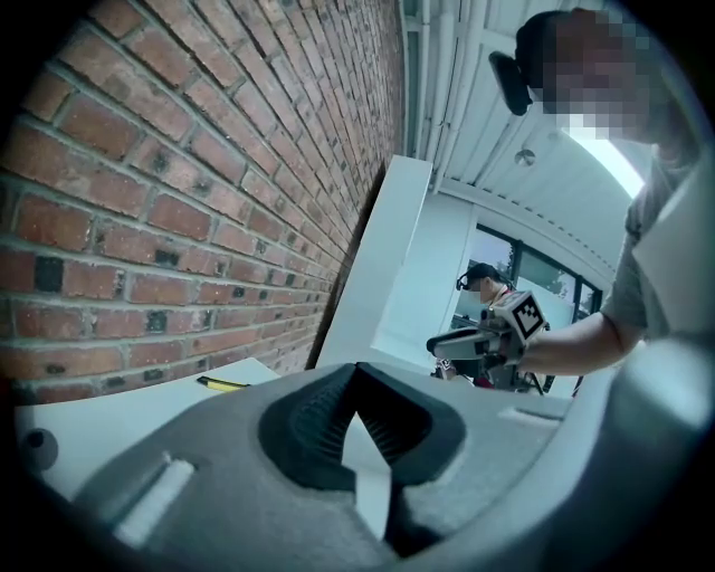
depth reading for point x=213, y=187: 20.7cm
depth reading for point x=333, y=351: 88.1cm
depth reading for the knife at pixel x=223, y=385: 25.6cm
depth reading for point x=213, y=275: 26.9cm
depth reading for point x=502, y=194: 177.5cm
depth reading for point x=285, y=256: 46.5cm
